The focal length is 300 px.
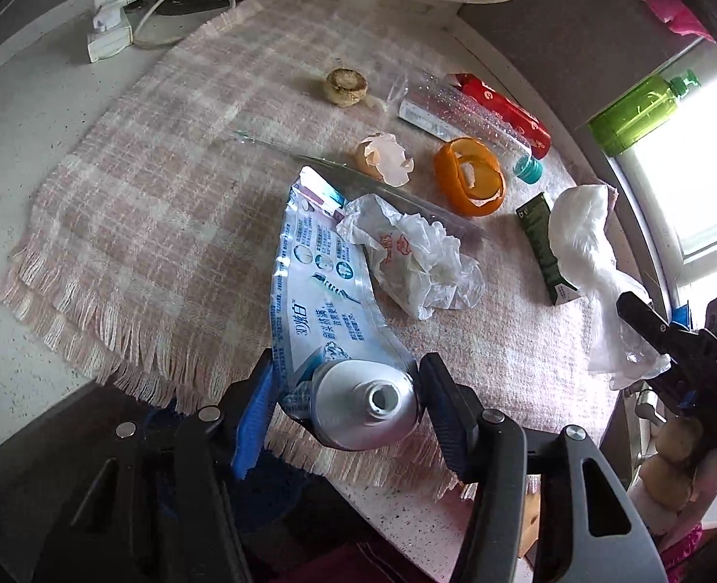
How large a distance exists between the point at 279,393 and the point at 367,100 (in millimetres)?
263

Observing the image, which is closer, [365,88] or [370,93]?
[365,88]

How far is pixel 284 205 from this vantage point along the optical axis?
0.18m

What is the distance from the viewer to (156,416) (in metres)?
0.14

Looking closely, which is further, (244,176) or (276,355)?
(244,176)

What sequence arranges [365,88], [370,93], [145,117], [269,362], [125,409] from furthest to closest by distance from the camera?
1. [370,93]
2. [365,88]
3. [145,117]
4. [125,409]
5. [269,362]

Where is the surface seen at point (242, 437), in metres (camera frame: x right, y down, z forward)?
(-0.031, 0.040, 0.070)

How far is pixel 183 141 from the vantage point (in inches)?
6.56

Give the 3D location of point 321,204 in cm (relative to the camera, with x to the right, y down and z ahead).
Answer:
(-2.3, -5.4, 17.9)

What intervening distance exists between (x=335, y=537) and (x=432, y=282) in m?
0.20

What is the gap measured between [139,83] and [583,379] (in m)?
0.54

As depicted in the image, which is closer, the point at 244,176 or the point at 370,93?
the point at 244,176

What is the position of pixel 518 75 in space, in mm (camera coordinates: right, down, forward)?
(299, -391, 379)

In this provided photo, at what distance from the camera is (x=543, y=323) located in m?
0.24

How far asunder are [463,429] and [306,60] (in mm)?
322

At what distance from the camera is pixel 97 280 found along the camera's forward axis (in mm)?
131

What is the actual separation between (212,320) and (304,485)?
118mm

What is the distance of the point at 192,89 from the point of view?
0.18 metres

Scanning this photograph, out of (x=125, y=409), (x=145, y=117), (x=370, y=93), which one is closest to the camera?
(x=125, y=409)

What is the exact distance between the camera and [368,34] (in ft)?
0.93

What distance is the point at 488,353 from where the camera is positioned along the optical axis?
20.7 centimetres

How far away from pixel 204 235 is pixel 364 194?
0.377 ft

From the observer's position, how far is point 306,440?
0.16m
